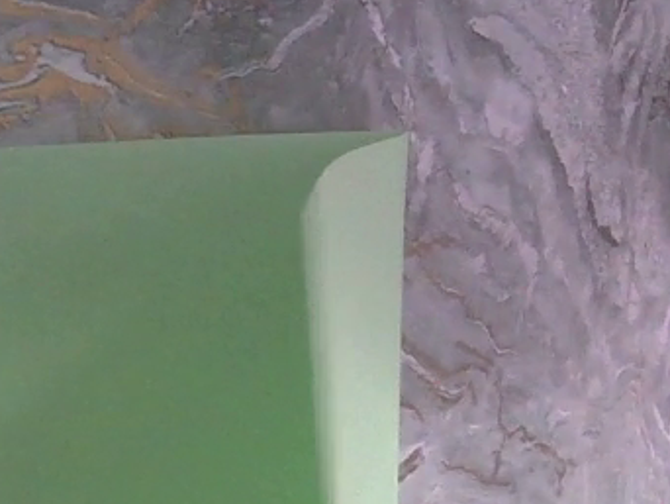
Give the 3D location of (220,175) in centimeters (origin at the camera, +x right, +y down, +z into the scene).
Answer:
(-1.7, -1.1, 11.8)

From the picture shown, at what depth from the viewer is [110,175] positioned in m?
0.104

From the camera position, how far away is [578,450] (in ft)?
0.866

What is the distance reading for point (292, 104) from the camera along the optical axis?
0.136m

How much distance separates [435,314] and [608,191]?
0.100 m

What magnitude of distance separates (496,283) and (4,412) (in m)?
0.135

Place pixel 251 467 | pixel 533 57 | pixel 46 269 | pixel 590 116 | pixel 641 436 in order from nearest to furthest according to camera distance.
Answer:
pixel 46 269 < pixel 251 467 < pixel 533 57 < pixel 590 116 < pixel 641 436

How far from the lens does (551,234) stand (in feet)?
0.728

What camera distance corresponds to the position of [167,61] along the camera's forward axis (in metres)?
0.115

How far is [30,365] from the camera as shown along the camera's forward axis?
9.7 cm

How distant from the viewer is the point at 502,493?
0.222 meters

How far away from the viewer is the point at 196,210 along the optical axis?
0.113 meters

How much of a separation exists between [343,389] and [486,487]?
85 millimetres

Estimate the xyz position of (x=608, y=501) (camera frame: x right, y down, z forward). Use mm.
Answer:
(109, 99, 297)

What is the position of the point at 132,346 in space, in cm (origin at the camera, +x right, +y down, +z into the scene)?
(-2.8, 1.3, 10.6)

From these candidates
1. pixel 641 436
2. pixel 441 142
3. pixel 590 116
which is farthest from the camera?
pixel 641 436

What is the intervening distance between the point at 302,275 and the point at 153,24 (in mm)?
45

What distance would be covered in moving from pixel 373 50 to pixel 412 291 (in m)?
0.052

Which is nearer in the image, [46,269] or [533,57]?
[46,269]

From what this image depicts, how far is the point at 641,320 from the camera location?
295mm

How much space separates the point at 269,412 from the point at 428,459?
0.244ft

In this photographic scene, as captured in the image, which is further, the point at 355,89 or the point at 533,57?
the point at 533,57

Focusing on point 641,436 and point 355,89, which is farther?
point 641,436
